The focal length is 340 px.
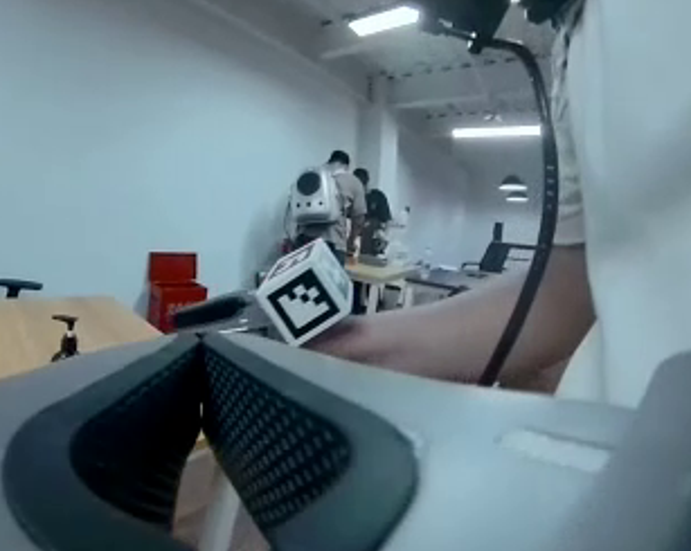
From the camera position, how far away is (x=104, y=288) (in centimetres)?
135.9

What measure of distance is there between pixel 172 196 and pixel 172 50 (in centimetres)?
79.2

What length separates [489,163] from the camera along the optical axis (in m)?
4.271

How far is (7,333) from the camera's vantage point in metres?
0.534

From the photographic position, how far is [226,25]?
1551 mm

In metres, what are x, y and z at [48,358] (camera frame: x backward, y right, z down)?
(-0.534, -0.570, 0.215)

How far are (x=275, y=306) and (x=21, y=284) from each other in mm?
1266

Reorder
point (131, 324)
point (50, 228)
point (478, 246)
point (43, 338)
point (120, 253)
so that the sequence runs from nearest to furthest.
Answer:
1. point (43, 338)
2. point (131, 324)
3. point (50, 228)
4. point (120, 253)
5. point (478, 246)

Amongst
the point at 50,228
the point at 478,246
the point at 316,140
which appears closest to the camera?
the point at 50,228

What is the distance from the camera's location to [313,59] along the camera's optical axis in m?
2.283

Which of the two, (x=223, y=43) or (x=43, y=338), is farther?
(x=223, y=43)

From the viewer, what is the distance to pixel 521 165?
164.38 inches

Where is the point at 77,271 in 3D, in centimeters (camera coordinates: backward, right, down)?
(-122.2, -115.9, 4.7)

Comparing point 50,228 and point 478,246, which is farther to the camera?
point 478,246

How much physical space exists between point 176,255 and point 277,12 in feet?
5.946

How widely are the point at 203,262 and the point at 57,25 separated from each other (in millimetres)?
1446

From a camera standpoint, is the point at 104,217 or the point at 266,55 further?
the point at 266,55

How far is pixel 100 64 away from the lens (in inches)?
39.99

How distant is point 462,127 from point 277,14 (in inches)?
106.12

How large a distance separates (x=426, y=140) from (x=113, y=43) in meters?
3.747

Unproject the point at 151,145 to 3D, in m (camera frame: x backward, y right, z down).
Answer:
(-1.363, -0.908, -0.608)

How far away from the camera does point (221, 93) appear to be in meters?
1.645

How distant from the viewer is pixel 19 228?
94.5cm
